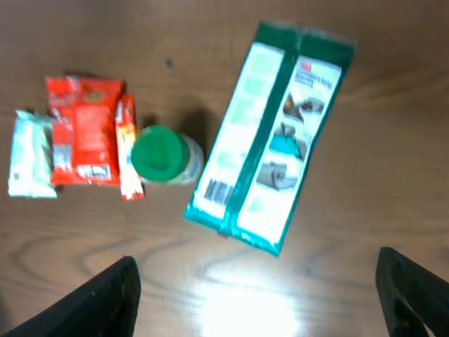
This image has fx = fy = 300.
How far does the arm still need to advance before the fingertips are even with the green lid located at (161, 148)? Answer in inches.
approximately 10.1 inches
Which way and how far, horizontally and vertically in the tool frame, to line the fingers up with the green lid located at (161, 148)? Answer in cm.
10.5 centimeters to the left / 5.5 centimeters down
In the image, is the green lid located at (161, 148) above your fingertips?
yes
